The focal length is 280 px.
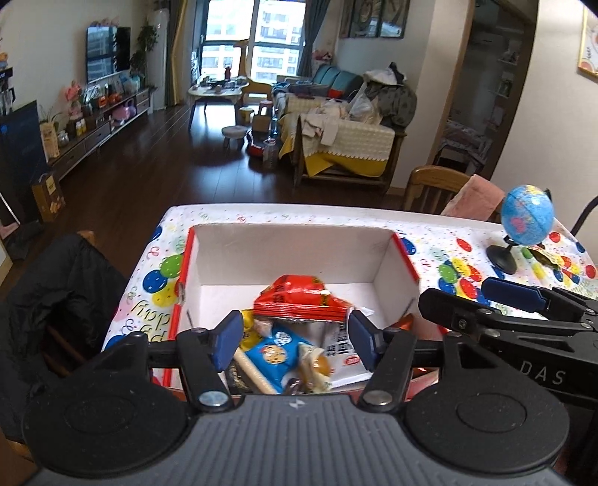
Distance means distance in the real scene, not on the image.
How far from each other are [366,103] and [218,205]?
1839 mm

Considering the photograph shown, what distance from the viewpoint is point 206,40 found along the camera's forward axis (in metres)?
3.49

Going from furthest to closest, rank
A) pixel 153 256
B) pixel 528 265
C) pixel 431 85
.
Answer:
pixel 431 85, pixel 528 265, pixel 153 256

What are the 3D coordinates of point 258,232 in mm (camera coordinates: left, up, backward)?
(47, 21, -351)

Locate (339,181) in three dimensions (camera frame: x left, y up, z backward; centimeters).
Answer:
(-34.4, 53.0, -215.4)

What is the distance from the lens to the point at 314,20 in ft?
10.83

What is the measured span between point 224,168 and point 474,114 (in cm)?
376.2

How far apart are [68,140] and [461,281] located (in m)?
2.82

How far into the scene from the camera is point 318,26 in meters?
3.37

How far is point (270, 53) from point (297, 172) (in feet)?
10.54

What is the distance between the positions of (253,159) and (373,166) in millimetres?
1108

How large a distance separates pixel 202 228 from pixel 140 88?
4.09 metres

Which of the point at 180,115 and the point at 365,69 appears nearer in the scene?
the point at 365,69

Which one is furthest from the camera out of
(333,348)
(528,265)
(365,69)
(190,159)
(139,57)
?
(139,57)

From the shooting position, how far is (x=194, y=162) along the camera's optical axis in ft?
7.54

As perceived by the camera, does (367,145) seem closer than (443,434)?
No

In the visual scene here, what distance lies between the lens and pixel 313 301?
12.41 inches

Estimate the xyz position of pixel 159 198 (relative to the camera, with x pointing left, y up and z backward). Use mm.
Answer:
(971, 359, -1812)

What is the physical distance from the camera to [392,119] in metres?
1.84

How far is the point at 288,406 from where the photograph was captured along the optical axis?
5.7cm

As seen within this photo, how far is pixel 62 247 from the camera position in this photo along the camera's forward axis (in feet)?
1.22

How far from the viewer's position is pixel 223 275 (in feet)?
1.26

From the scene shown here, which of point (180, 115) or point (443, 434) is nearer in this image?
point (443, 434)
